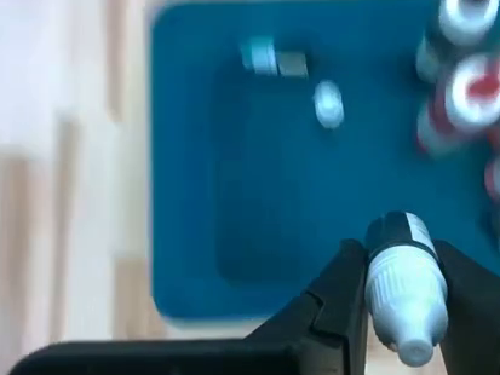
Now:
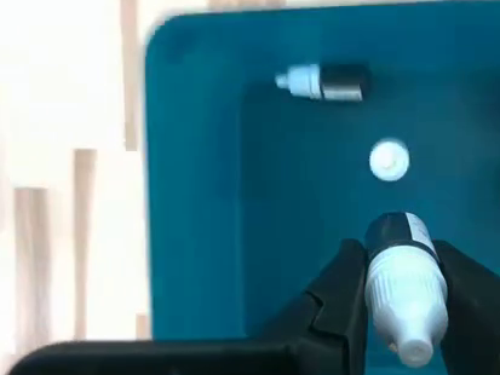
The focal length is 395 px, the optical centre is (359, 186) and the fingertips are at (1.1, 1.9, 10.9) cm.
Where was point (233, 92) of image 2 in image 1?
[208, 67]
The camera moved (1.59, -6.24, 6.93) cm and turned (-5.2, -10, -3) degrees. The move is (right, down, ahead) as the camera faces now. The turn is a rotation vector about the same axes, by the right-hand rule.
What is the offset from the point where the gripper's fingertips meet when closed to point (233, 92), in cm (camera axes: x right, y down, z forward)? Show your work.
In image 1: (208, 67)
Lens distortion: small
Corrected for the turn = (208, 67) rotated by (5.2, 10, 3) degrees = (286, 28)
Shift in y = 28 - 92 = -64 px
Pixels from centre = 28 - 186 = -158 px
Depth = (focal length * move down - pixels from centre * move ahead) / shift = (395 * (-6.24) - (-158) * 6.93) / (-64) = (-2464.8 - (-1094.94)) / (-64) = -1369.86 / (-64) = 21.4 cm
Right of the camera = (x - centre x) * depth / focal length = (233 - 359) * 21.4 / 395 = -6.8 cm
Down from the camera = (y - centre y) * depth / focal length = (92 - 186) * 21.4 / 395 = -5.1 cm
Offset = (right, down, depth) - fingertips = (-6.8, -5.1, 21.4) - (1.1, 1.9, 10.9) = (-7.9, -7.0, 10.5) cm
Between the fingers? no
